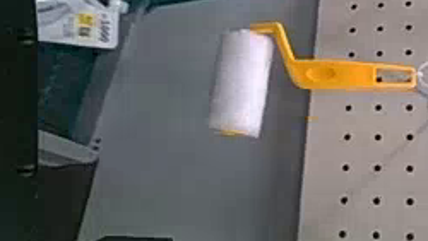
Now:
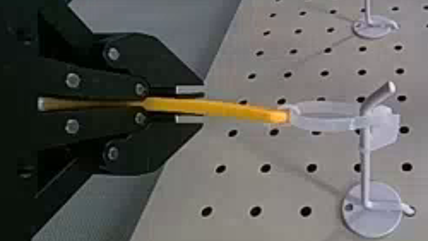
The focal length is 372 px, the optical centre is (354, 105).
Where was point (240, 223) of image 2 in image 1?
[370, 115]
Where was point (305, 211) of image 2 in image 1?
[408, 107]
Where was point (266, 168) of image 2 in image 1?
[379, 79]
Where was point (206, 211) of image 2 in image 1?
[348, 108]
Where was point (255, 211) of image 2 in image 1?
[378, 107]
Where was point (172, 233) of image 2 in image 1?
[331, 121]
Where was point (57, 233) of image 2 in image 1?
hidden
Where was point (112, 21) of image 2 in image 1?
out of view
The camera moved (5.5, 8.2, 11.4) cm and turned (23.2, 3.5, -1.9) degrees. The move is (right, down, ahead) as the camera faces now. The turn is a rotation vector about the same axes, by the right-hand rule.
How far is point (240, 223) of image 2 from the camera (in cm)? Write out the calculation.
Match in image 1: (370, 115)
Lens distortion: small
Without the rotation = (370, 115) rotated by (-23.2, -3.5, 1.9) degrees = (344, 277)
Disparity in x = 344 − 240 = 104 px
Pixels from centre = 344 − 354 = -10 px
Depth = (focal length × move right − pixels from centre × move ahead) / disparity = (372 × 5.5 − (-10) × 11.4) / 104 = (2046 − (-114)) / 104 = 2160 / 104 = 20.8 cm
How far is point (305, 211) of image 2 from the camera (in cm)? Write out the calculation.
Match in image 1: (408, 107)
Lens distortion: small
Without the rotation = (408, 107) rotated by (-23.2, -3.5, 1.9) degrees = (386, 268)
Disparity in x = 386 − 305 = 81 px
Pixels from centre = 386 − 354 = 32 px
Depth = (focal length × move right − pixels from centre × move ahead) / disparity = (372 × 5.5 − 32 × 11.4) / 81 = (2046 − 364.8) / 81 = 1681.2 / 81 = 20.8 cm
